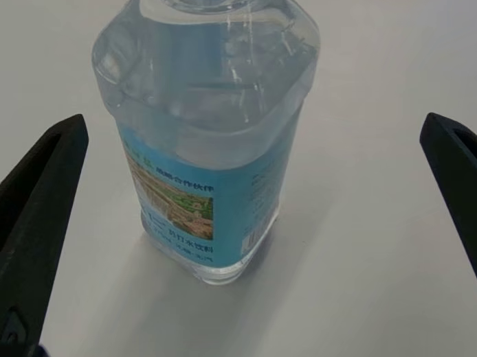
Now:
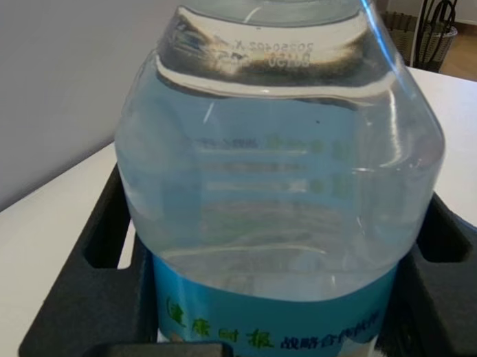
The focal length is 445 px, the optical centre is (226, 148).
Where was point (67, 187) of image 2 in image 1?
out of view
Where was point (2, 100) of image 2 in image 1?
out of view
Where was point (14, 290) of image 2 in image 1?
out of view
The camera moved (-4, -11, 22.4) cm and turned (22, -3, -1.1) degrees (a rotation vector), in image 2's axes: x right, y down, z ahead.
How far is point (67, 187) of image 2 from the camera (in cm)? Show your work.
Same point in image 1: out of view, so can't triangulate
Depth by eye ≈ 29.5 cm
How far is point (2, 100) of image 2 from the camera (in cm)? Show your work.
Same point in image 1: out of view, so can't triangulate
Depth by eye ≈ 25.4 cm
